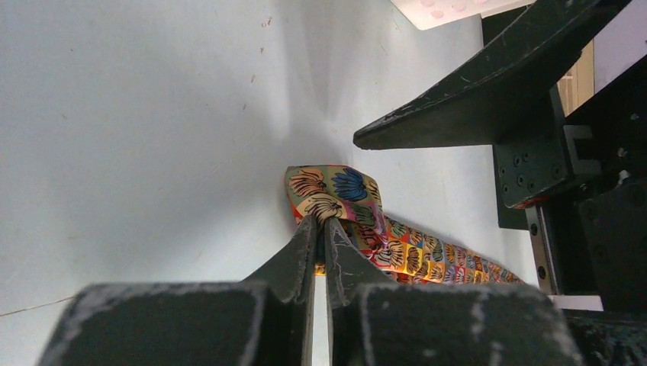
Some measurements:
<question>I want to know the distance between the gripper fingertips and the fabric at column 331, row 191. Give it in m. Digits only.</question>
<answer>0.018</answer>
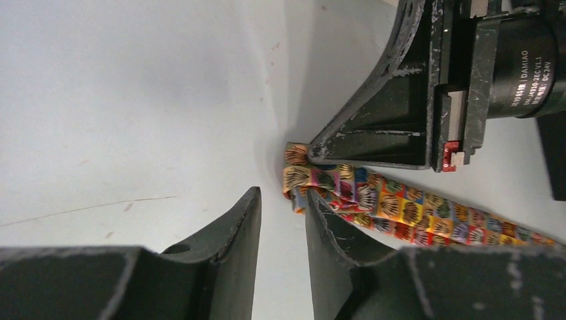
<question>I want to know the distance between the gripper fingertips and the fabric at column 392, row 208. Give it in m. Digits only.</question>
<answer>0.131</answer>
